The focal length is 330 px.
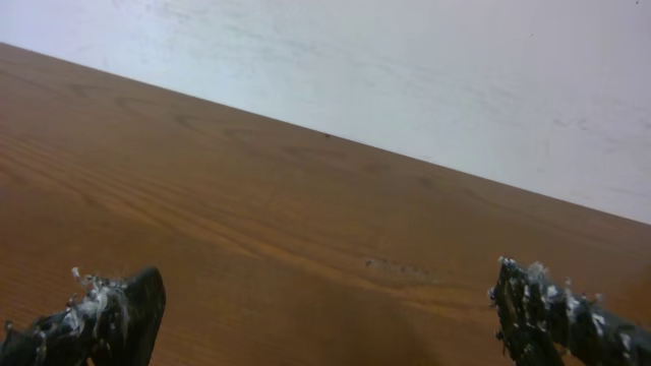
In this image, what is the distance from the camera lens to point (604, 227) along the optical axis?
1.728ft

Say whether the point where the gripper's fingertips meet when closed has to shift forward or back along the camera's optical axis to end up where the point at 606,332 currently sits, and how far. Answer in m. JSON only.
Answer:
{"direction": "back", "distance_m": 0.031}

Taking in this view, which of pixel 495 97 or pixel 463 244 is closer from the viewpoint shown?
pixel 463 244

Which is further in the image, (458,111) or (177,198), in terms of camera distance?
(458,111)

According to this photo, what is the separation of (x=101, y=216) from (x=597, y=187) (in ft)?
2.380

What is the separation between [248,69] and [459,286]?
1.512 ft

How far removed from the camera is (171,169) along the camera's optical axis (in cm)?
41.8

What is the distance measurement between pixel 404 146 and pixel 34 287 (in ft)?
1.668

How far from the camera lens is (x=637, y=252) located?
48.3cm

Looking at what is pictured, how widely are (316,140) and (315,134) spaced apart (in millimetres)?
23

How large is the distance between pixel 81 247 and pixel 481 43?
0.556 metres

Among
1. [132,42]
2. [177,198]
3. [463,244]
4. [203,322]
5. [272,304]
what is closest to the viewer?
[203,322]

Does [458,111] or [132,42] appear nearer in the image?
[458,111]

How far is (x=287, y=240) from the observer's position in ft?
1.169

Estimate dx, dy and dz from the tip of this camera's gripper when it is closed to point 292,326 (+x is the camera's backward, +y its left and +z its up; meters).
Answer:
(-0.176, 0.025, -0.085)

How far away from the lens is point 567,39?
0.466m

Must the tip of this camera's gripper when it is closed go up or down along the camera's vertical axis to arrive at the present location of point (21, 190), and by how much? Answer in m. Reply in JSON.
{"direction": "up", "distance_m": 0.026}

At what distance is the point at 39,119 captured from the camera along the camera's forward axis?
1.479 feet

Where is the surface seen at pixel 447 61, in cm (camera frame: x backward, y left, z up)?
(-50.2, -19.0, 18.4)

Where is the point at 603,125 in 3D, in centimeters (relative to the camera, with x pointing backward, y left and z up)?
(-50.9, -43.8, 8.7)

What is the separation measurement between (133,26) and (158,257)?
0.472m

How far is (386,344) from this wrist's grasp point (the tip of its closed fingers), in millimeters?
214

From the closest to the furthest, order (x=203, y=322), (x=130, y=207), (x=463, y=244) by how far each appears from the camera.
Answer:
1. (x=203, y=322)
2. (x=130, y=207)
3. (x=463, y=244)

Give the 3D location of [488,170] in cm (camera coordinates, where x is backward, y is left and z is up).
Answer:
(-57.1, -28.9, 2.0)

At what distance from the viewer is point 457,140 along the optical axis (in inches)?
21.87

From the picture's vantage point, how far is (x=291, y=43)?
0.531 m

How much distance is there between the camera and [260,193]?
41.4cm
